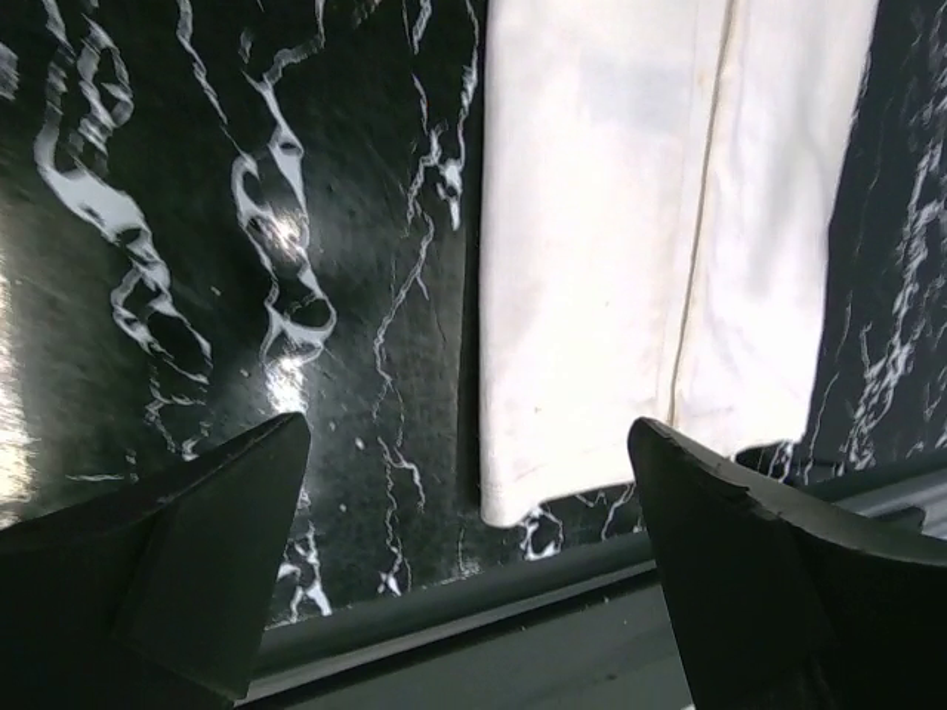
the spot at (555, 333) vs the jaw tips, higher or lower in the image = higher
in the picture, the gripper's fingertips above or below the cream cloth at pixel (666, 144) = below
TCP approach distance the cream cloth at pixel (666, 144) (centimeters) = 18.5
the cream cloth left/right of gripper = right
